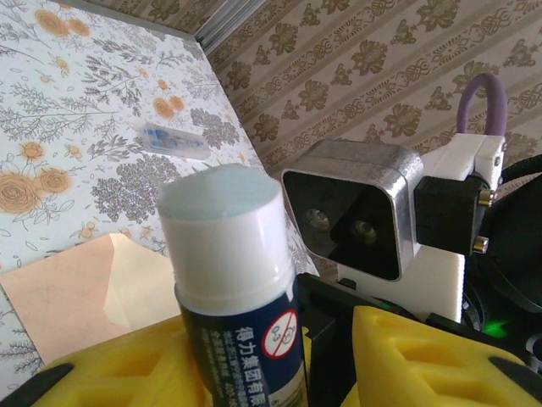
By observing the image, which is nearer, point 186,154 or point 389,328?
point 389,328

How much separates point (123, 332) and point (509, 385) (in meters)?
0.376

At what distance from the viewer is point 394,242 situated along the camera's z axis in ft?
0.333

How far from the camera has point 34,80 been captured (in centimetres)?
39.4

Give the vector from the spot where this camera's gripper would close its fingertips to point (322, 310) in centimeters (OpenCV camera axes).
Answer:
(1.8, 1.0, 4.3)

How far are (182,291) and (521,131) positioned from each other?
2.260 ft

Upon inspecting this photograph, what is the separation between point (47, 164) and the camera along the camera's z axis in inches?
14.39

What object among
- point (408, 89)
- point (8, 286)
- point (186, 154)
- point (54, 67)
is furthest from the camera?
point (408, 89)

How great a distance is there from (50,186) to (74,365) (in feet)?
1.190

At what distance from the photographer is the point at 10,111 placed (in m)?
0.358

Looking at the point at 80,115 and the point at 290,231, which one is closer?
the point at 80,115

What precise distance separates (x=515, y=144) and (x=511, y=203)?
20.87 inches

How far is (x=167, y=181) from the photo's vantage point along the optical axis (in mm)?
496

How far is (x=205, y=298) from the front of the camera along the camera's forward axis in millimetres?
59

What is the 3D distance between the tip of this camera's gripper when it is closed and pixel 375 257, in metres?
0.040

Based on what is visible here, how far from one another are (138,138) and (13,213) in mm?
204

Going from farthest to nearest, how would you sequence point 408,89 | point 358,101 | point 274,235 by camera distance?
point 358,101 → point 408,89 → point 274,235

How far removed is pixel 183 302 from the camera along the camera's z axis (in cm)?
6.3

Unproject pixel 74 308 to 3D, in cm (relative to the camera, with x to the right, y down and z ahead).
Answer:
(-19.8, 10.3, 32.4)

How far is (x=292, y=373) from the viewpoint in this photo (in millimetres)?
71

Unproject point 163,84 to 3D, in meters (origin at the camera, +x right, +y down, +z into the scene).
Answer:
(-0.197, -0.212, 0.583)

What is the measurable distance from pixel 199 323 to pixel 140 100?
53.4 cm

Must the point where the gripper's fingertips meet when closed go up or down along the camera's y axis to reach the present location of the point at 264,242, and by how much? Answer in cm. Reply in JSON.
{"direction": "up", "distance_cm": 2.8}

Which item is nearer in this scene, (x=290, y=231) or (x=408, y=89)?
(x=408, y=89)

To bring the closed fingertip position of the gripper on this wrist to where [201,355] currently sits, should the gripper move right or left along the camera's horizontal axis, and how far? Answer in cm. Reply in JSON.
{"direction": "left", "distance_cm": 1.6}

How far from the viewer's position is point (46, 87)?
40.2 cm

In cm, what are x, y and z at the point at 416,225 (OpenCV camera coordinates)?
(4.5, 0.7, 10.4)
